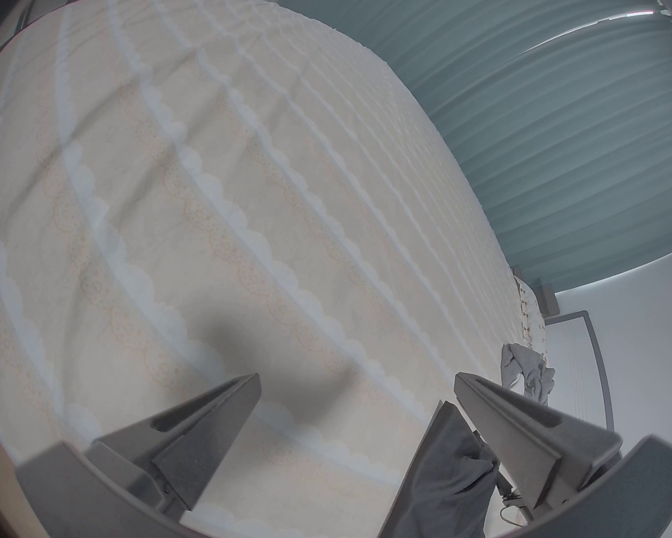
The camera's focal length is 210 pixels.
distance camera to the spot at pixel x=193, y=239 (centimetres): 12.2
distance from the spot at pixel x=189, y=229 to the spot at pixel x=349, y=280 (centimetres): 13.3
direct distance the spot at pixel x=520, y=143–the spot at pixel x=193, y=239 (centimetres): 158.5
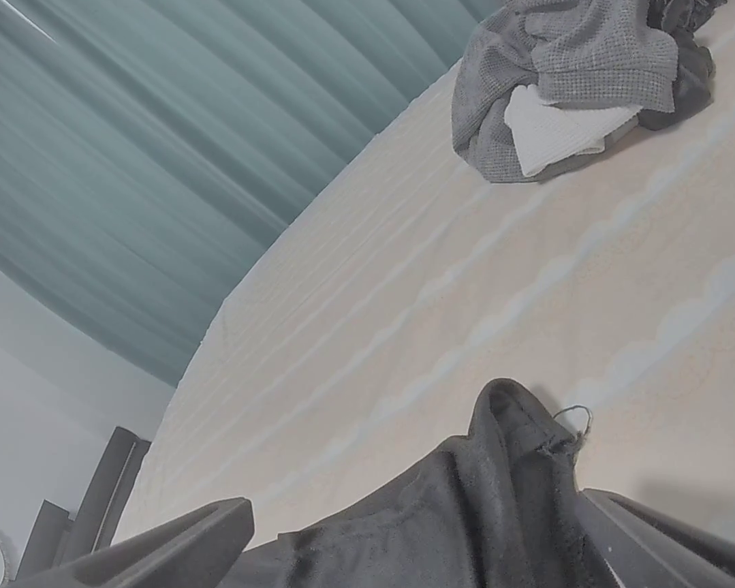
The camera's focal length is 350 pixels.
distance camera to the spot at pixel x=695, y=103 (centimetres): 15.3
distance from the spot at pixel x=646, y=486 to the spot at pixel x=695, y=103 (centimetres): 23.0
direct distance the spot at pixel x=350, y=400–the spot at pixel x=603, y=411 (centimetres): 18.6
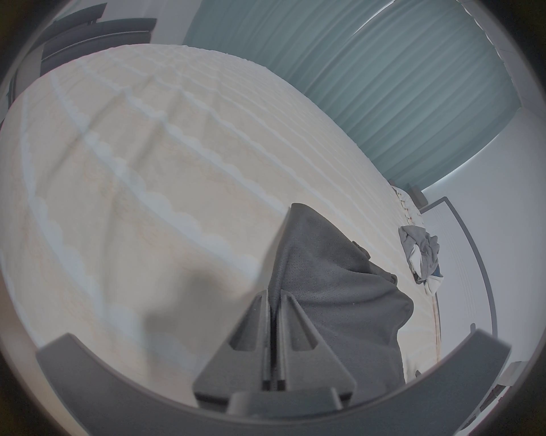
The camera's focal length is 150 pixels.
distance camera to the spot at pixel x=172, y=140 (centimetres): 12.5
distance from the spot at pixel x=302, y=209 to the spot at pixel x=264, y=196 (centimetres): 4.3
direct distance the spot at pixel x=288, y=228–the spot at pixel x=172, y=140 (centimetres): 15.1
